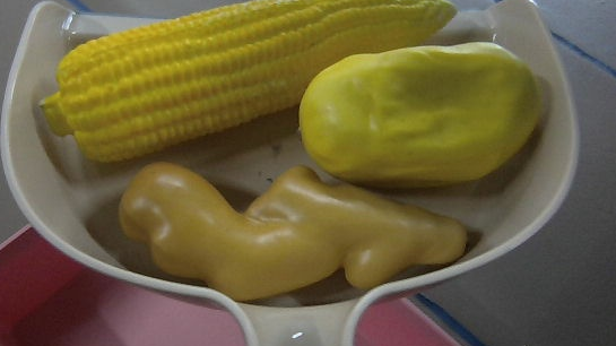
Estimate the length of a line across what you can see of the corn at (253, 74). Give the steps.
True span ~ 4.5 cm
Edge pixels: (232, 4), (265, 113)
Apparent span = sqrt((265 - 232)**2 + (113 - 4)**2) = 114 px
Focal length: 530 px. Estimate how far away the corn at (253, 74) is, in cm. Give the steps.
Distance = focal length * true span / apparent span = 530 * 4.5 / 114 = 20.9 cm
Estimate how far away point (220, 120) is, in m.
0.210
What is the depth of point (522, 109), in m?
0.188
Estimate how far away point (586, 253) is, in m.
0.517
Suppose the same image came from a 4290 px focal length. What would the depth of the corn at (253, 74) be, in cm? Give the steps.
Distance = focal length * true span / apparent span = 4290 * 4.5 / 114 = 169.3 cm
